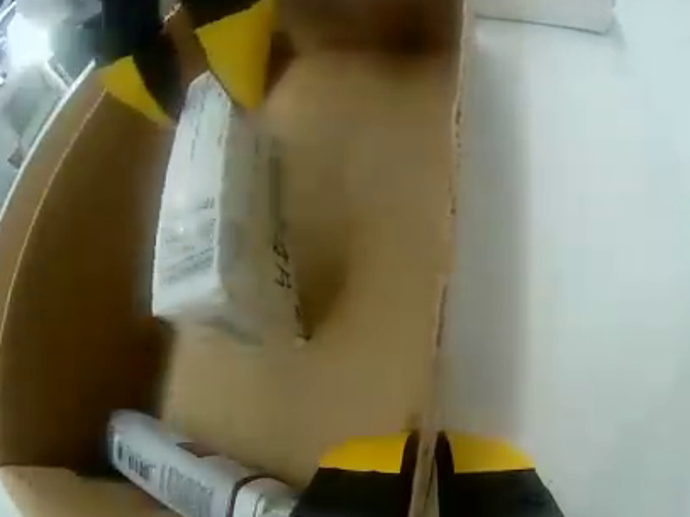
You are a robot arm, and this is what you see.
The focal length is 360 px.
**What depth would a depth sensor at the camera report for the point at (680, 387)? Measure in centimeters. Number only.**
8.9

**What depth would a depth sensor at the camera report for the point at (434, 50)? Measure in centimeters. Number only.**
18.5

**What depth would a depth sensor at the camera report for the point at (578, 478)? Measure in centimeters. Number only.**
9.3

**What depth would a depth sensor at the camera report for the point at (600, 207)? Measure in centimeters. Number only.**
13.1

